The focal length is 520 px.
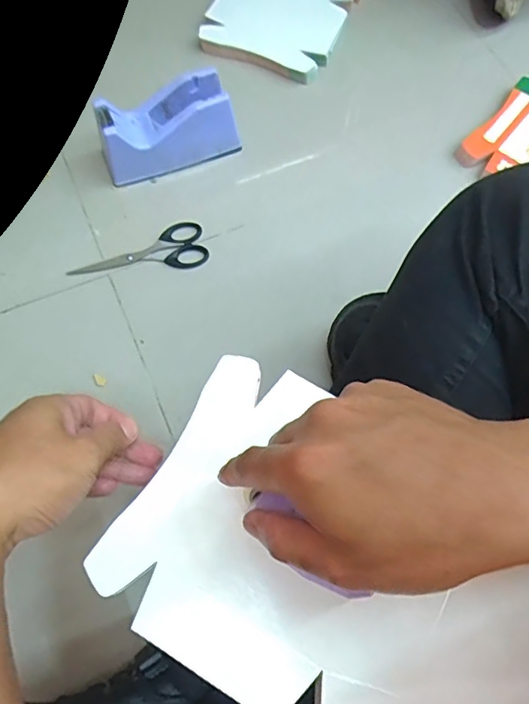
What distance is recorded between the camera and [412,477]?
198 millimetres

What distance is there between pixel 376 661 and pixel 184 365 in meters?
0.340

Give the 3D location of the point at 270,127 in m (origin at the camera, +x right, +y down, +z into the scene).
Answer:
(0.008, -0.291, 0.669)

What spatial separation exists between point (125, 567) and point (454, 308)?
10.20 inches

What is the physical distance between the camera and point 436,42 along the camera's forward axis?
717 millimetres

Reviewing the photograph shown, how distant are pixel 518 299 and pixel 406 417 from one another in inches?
6.31

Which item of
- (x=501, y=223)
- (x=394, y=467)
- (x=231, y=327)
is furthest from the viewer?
(x=231, y=327)

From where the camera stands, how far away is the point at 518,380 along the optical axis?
0.331 m

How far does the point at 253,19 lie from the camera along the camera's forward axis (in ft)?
2.493

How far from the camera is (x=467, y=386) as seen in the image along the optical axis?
33.3 centimetres

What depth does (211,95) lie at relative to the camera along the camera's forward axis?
59.5cm

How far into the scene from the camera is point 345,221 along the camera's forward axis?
0.623 m

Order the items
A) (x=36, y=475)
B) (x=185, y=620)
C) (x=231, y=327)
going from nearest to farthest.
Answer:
(x=36, y=475) < (x=185, y=620) < (x=231, y=327)

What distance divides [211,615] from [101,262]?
41.1cm

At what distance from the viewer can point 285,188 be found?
64.2 centimetres

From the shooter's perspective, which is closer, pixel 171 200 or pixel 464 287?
pixel 464 287

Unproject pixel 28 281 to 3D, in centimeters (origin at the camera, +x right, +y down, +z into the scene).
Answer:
(-25.9, -7.7, 56.7)

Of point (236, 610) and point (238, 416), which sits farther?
point (238, 416)

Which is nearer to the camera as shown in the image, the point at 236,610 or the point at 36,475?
the point at 36,475

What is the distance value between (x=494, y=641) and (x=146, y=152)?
558mm

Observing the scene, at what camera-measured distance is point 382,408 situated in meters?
0.222

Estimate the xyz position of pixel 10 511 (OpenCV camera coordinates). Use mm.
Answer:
(-122, 77, 247)

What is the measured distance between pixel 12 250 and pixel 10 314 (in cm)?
7.9
